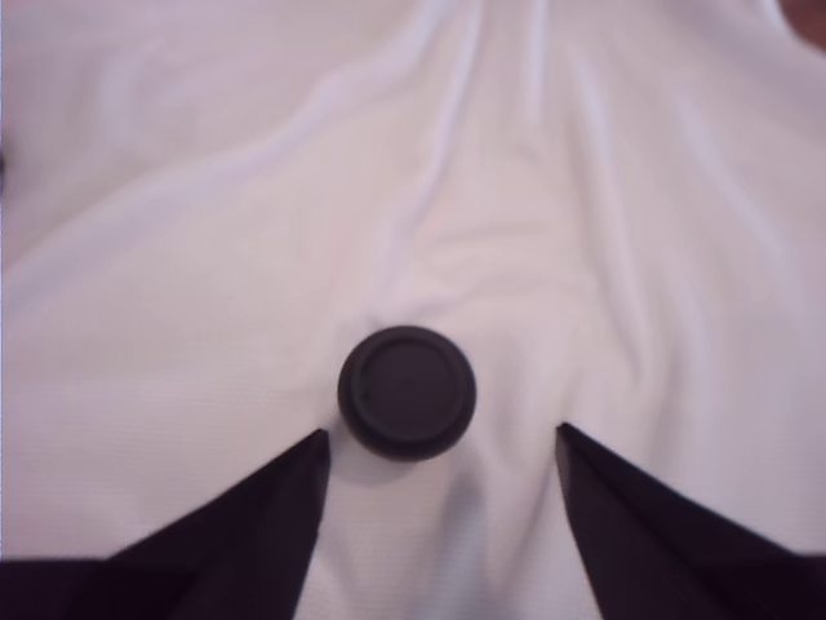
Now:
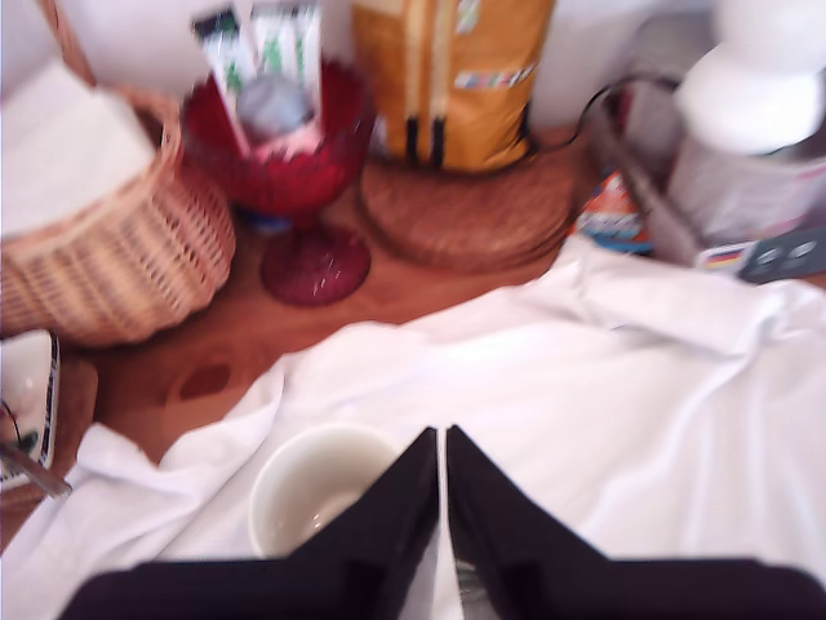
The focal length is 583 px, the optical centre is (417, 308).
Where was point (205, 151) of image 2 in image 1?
out of view
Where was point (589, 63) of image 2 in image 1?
out of view
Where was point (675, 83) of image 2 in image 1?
out of view
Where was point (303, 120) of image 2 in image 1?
out of view
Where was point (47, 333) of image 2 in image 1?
out of view
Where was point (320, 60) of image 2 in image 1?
out of view
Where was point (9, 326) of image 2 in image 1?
out of view
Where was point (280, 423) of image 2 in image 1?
out of view
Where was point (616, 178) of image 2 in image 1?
out of view
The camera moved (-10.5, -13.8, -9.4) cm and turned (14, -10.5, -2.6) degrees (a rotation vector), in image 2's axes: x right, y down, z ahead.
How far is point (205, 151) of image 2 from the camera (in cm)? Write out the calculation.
In image 1: out of view, so can't triangulate
Estimated depth ~ 35.7 cm
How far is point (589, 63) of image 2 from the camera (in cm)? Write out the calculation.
In image 1: out of view, so can't triangulate
Estimated depth ~ 55.2 cm
